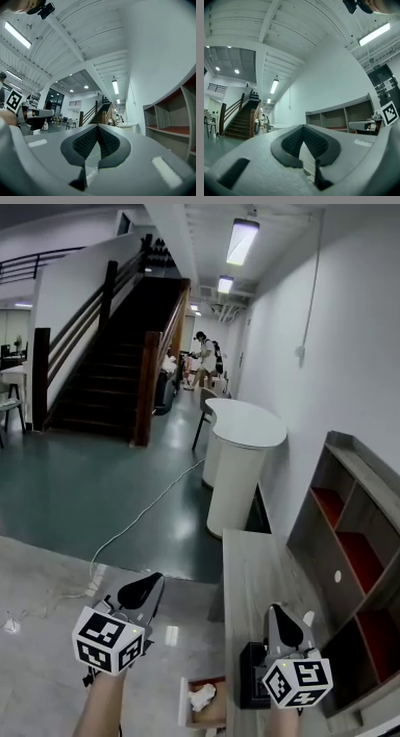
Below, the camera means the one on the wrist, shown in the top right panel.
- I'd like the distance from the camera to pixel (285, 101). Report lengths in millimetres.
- Roughly 2330 millimetres
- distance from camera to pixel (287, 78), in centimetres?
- Roughly 238 centimetres
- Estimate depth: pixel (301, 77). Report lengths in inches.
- Roughly 61 inches
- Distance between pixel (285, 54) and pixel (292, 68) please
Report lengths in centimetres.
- Roughly 72 centimetres
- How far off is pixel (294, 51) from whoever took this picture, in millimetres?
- Roughly 1340 millimetres
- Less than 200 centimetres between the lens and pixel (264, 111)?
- No
